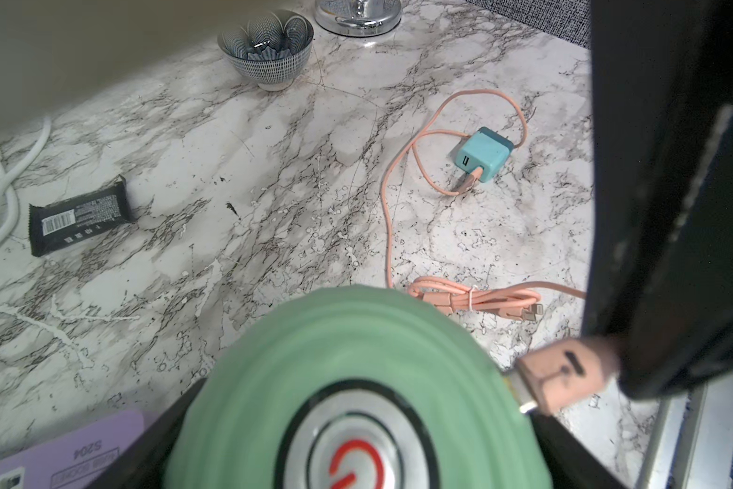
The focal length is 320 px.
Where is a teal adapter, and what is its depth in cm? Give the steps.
Location: (481, 155)
Opposite edges: (466, 173), (496, 133)
Apparent span = √((496 - 466)² + (173 - 133)²) = 50 px
Real span ≈ 5.0 cm
Distance from the camera = focal length × real span / apparent span = 320 × 5.0 / 50 = 32.0 cm
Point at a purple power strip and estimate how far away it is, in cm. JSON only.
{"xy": [57, 459], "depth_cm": 17.1}
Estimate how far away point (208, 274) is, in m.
0.26
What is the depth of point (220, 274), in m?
0.26
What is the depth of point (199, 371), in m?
0.22
